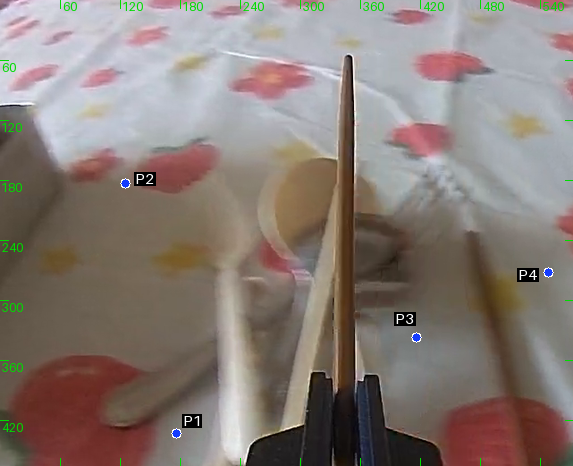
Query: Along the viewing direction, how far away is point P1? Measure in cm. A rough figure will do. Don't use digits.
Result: twenty centimetres
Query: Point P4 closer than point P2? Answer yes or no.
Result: yes
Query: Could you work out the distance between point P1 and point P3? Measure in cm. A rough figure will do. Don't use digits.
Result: ten centimetres
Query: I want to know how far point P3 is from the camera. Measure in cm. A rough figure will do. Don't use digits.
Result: twenty-one centimetres
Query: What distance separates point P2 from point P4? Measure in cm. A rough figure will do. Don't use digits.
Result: twenty-four centimetres
